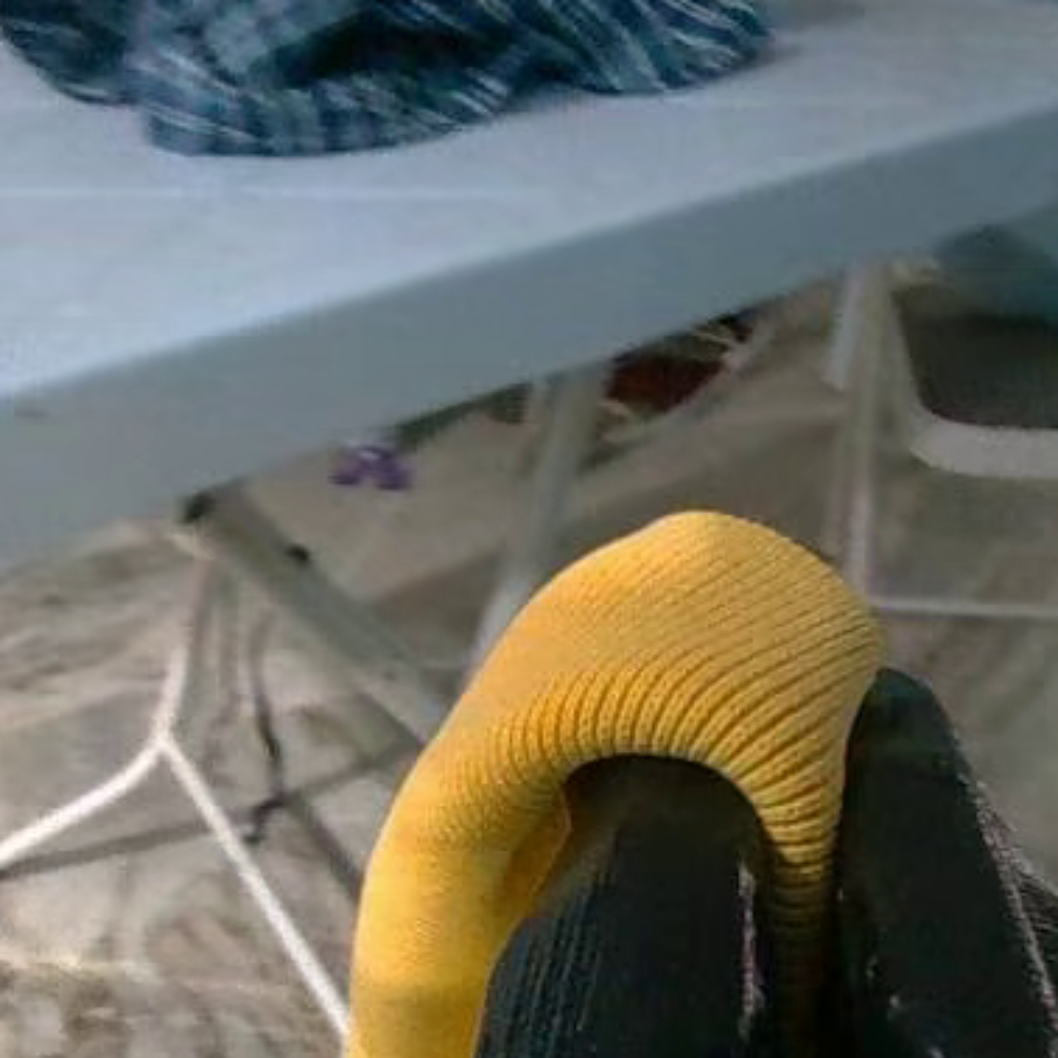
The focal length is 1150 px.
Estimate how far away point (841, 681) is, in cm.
7.6
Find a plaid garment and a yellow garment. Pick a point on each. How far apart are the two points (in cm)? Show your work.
Plaid garment: pixel (233, 62), depth ≈ 40.1 cm
Yellow garment: pixel (701, 642), depth ≈ 7.5 cm
Gap across the image ≈ 26.6 cm
Depth gap = 40.1 - 7.5 = 32.6 cm
Distance = sqrt(gap across the image^2 + depth gap^2) = sqrt(26.6^2 + 32.6^2) = 42.1 cm
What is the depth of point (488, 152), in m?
0.41
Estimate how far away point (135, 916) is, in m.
0.98
